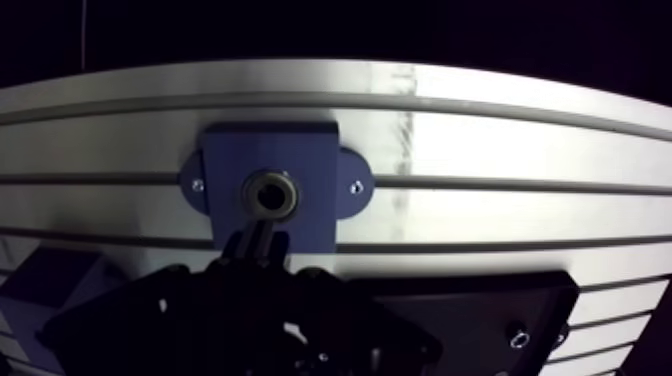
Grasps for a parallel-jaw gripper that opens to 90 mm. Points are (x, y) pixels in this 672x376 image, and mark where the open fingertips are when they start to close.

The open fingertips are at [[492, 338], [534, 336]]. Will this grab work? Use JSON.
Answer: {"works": true}

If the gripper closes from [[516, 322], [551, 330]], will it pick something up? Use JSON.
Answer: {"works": false, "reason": "slips"}

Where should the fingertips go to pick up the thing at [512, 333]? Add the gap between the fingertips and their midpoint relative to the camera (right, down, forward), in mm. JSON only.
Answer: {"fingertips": [[497, 345], [535, 320]], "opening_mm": 40, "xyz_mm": [161, 117, 292]}

